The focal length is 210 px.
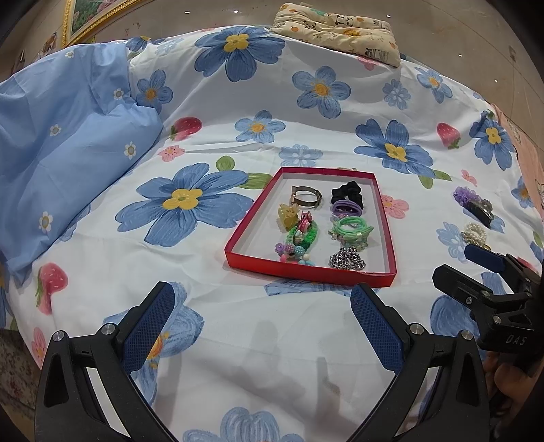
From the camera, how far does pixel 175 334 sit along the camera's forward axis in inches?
5.41

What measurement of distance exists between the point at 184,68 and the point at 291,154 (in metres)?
0.46

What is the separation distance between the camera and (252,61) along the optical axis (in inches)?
19.08

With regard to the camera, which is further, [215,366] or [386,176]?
[386,176]

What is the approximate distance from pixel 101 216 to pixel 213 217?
26.5cm

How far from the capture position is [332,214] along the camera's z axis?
0.34 meters

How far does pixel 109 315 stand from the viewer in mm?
177

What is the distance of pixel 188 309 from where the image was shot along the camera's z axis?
0.517ft

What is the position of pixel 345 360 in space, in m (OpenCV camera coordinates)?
(0.057, 0.105, 0.127)

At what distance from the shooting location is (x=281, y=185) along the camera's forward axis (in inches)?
17.37

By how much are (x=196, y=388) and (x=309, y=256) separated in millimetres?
198

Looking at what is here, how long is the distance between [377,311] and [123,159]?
2.048ft

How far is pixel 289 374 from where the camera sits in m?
0.12

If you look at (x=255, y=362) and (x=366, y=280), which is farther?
(x=366, y=280)

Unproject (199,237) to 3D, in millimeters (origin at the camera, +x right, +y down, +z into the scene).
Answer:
(-107, 24, 299)

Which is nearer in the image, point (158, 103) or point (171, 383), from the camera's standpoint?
point (171, 383)

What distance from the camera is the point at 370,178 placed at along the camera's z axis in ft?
1.38

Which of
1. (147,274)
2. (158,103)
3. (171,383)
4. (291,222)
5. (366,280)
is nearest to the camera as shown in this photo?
(171,383)

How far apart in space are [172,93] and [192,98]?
0.09 metres

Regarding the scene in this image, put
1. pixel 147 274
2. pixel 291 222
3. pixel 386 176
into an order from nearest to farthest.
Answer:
pixel 147 274 → pixel 291 222 → pixel 386 176

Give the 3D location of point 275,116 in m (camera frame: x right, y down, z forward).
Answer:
(0.014, -0.315, 0.578)

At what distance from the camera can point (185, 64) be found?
0.49m

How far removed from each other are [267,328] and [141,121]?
0.67 m
